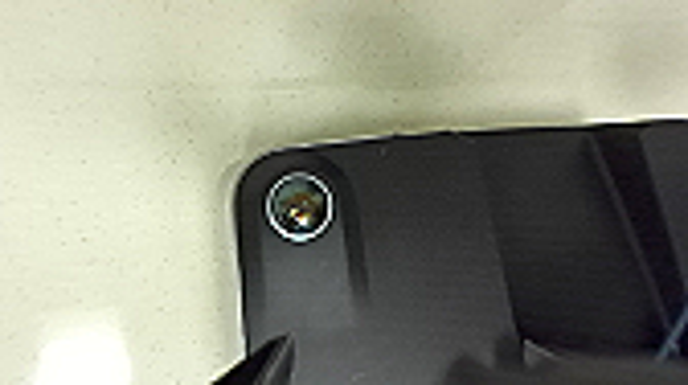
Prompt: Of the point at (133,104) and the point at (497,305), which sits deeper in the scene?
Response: Looks like the point at (133,104).

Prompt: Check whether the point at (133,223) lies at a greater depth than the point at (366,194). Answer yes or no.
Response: yes

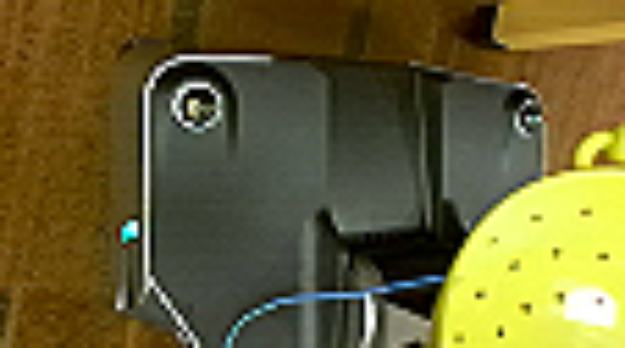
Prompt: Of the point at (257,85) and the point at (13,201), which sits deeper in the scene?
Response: Looks like the point at (13,201).

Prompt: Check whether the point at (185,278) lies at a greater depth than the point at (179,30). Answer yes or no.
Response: no

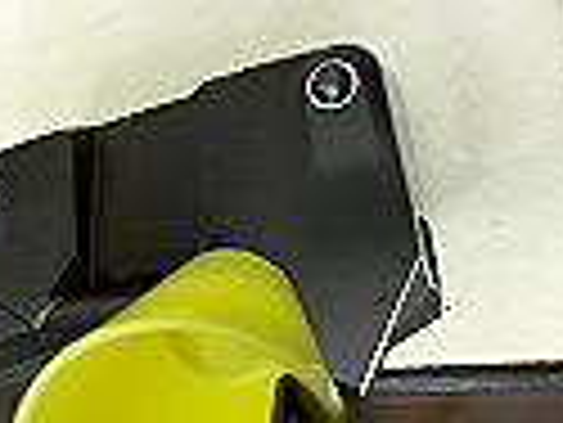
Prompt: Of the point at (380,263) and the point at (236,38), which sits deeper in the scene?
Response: Looks like the point at (236,38).

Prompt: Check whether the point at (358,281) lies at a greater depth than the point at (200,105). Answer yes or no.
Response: no

